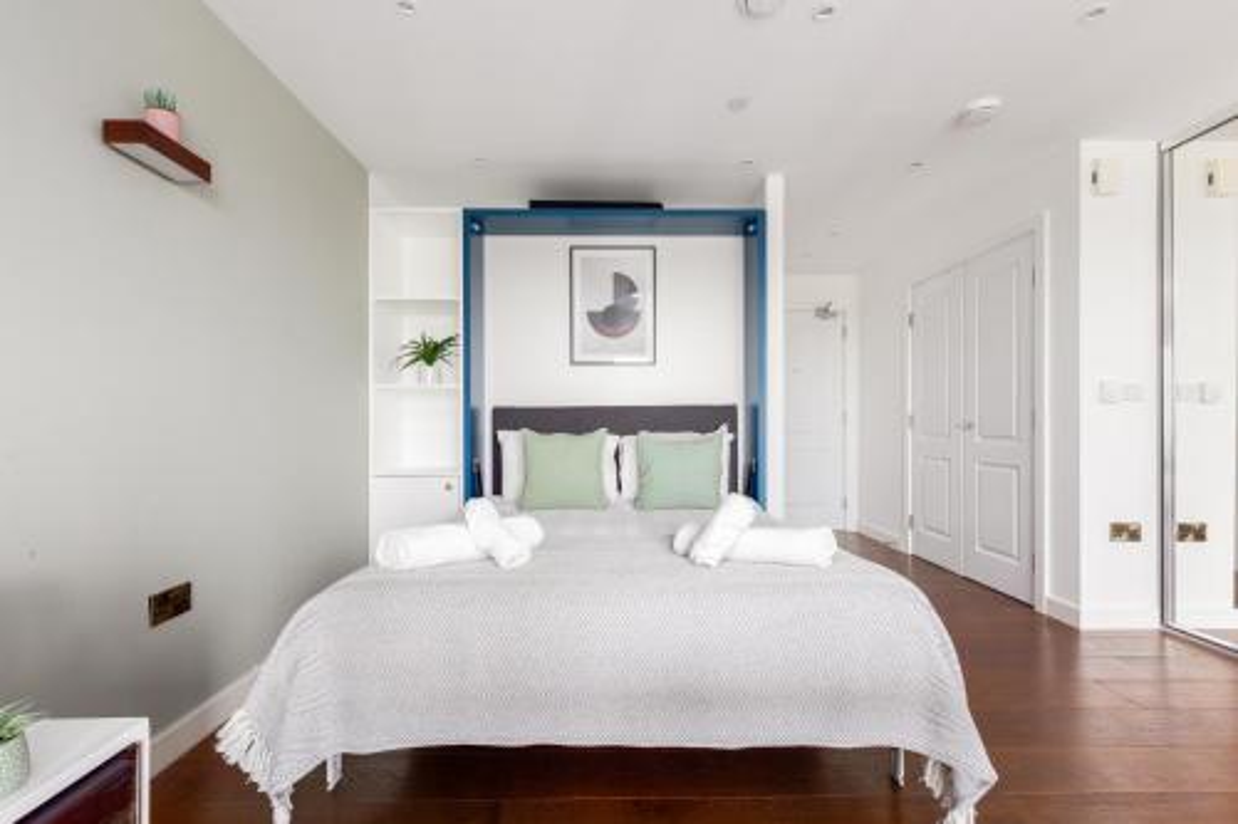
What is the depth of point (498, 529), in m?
1.85
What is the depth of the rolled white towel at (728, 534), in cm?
184.3
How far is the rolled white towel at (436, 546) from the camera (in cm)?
177.7
